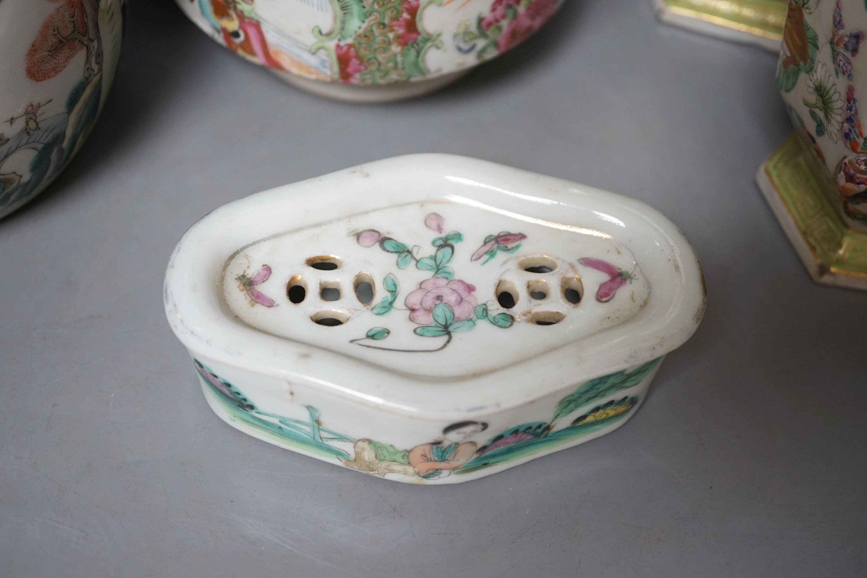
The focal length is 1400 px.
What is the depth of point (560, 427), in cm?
33.1
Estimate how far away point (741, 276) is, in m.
0.375
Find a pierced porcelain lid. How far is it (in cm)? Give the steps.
Location: (434, 284)
Endpoints: (166, 284), (699, 284)
Size in the image = 699 - 166 = 533 px
Real size ≈ 12.8 cm
Depth = focal length * real size / size in the image = 1400 * 12.8 / 533 = 33.6 cm
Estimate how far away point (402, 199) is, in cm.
34.9
